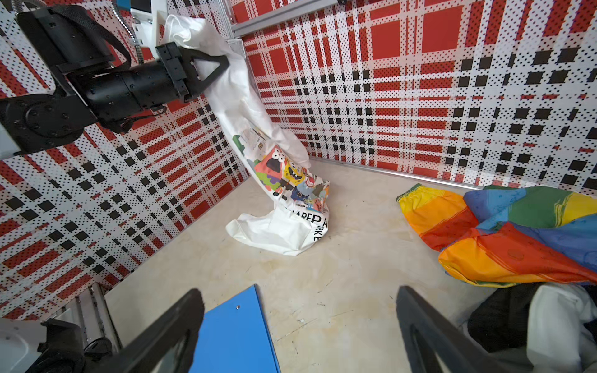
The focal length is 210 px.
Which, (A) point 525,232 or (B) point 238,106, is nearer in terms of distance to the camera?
(A) point 525,232

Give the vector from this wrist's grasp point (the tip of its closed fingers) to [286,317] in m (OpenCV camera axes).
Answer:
(-0.029, 0.192, 0.306)

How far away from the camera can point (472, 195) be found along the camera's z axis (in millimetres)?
440

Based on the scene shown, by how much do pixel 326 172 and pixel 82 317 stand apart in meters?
0.75

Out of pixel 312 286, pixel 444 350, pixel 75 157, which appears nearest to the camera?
pixel 444 350

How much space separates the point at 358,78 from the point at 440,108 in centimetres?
22.7

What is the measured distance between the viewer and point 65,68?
10.05 inches

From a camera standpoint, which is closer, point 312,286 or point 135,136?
point 312,286

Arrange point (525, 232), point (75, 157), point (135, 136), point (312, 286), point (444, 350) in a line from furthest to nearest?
1. point (135, 136)
2. point (75, 157)
3. point (312, 286)
4. point (525, 232)
5. point (444, 350)

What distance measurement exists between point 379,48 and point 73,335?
803 mm

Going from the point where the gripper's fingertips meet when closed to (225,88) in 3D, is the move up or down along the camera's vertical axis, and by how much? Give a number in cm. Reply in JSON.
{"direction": "up", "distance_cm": 21.0}

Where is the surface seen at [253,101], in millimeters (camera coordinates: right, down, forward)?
(-93, -145, 400)

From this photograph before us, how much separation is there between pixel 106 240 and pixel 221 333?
465 millimetres

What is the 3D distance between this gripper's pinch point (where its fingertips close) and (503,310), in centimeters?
34.1

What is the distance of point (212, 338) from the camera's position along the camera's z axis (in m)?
0.40

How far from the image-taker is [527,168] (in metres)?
0.48

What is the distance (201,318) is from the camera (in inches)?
3.79

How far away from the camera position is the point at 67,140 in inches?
10.56

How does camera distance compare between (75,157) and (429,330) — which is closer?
(429,330)

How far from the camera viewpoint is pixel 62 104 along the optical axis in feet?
0.83

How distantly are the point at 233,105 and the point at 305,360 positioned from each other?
1.415 ft

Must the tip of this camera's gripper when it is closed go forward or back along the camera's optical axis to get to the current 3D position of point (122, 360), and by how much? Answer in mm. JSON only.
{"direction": "back", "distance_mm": 36}

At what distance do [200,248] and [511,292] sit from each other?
65.5 cm

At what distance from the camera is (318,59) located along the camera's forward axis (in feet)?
2.08

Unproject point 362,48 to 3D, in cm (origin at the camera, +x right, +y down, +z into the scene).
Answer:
(15.7, -32.6, 54.4)

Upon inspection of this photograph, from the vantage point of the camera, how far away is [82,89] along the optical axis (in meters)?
0.28

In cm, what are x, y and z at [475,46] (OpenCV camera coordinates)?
(34.8, -25.5, 41.9)
